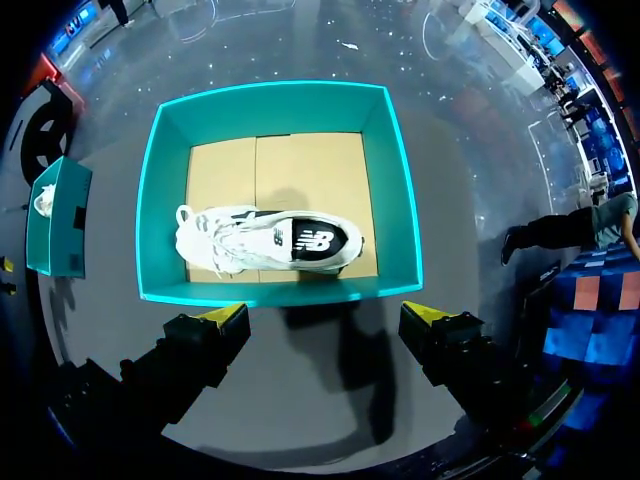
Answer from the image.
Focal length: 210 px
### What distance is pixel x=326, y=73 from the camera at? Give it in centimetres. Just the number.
42.5

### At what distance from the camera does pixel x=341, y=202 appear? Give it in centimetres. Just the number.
37.7

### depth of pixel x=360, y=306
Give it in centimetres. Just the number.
36.4

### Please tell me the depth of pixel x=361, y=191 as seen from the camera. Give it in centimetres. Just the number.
38.4

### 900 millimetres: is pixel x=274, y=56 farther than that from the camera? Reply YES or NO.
NO

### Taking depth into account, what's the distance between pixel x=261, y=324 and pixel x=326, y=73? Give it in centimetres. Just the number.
57.9

